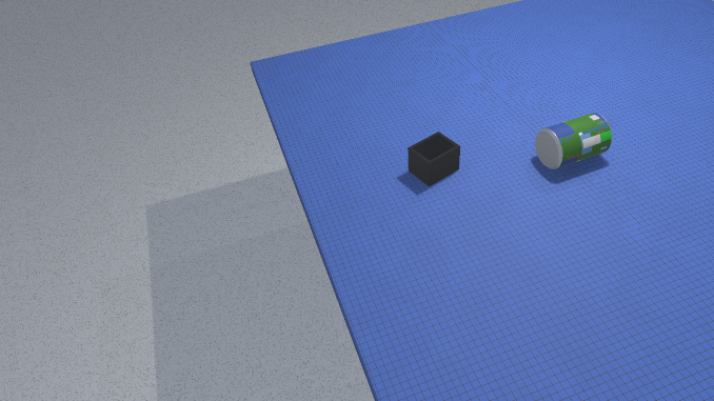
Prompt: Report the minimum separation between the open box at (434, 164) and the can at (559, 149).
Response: 14.0 cm

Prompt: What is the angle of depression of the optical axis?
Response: 43°

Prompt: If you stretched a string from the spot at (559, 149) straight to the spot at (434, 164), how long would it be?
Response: 21.1 cm

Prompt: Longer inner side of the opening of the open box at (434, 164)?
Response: 6.0 cm

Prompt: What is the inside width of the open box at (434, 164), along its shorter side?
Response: 4.6 cm

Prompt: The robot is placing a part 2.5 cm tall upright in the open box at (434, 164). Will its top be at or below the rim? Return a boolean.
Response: True

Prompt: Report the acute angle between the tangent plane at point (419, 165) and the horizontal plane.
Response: 90°

